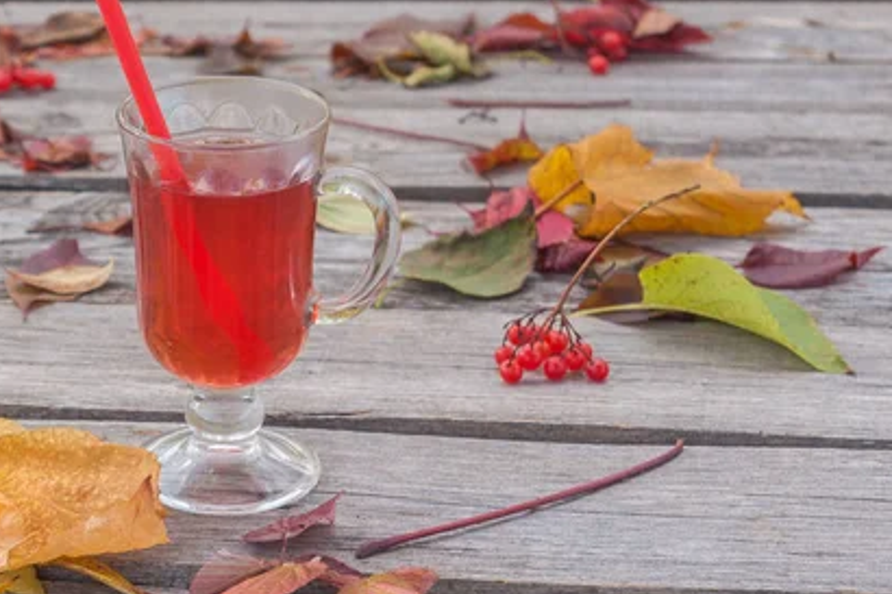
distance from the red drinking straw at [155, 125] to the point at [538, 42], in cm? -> 50.1 cm
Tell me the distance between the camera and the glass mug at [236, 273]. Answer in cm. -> 88.1 cm
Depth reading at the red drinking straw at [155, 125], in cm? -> 88.5 cm
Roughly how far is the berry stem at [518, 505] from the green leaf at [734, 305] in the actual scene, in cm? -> 15.4 cm
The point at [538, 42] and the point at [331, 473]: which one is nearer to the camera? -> The point at [331, 473]
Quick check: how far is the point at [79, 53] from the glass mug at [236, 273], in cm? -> 49.2 cm
